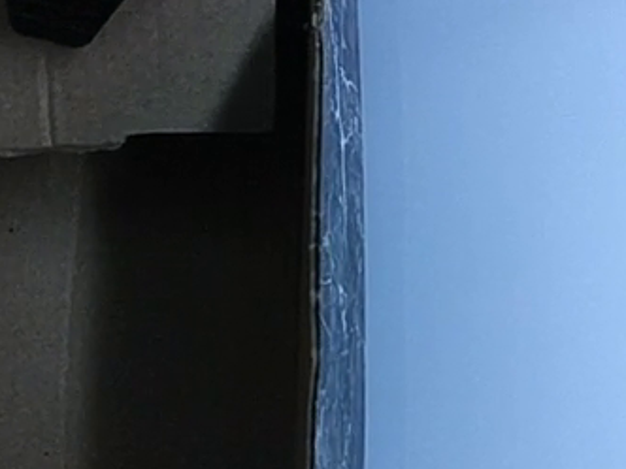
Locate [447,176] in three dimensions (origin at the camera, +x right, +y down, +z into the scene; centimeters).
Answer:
(14.1, -6.2, 66.5)

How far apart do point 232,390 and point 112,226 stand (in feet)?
0.173

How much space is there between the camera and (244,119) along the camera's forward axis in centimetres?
11.8

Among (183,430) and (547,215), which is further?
(547,215)

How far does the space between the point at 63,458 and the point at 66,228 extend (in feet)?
0.197

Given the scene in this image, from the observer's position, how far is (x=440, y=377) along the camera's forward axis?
24.89 inches

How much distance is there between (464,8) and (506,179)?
0.676 feet

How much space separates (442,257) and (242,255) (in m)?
0.520

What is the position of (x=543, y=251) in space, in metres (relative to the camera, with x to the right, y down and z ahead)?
(0.233, 0.016, 0.625)

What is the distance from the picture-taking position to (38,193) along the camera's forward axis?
0.162 meters

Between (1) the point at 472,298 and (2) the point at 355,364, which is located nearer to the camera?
(2) the point at 355,364

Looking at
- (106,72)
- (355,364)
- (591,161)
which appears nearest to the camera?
(106,72)

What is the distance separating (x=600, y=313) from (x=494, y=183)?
0.562 ft

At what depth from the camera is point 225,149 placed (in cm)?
16.0

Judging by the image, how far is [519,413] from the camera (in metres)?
0.605

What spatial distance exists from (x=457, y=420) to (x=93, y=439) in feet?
1.731

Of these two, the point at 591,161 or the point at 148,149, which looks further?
the point at 591,161

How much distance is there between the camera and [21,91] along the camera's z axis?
11.8 cm

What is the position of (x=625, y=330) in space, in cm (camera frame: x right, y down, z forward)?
(31.2, 9.3, 59.0)

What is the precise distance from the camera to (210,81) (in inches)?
4.57

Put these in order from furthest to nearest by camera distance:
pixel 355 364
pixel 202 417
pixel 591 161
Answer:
pixel 591 161 → pixel 355 364 → pixel 202 417

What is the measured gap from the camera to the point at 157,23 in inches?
4.45

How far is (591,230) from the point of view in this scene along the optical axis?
616 millimetres
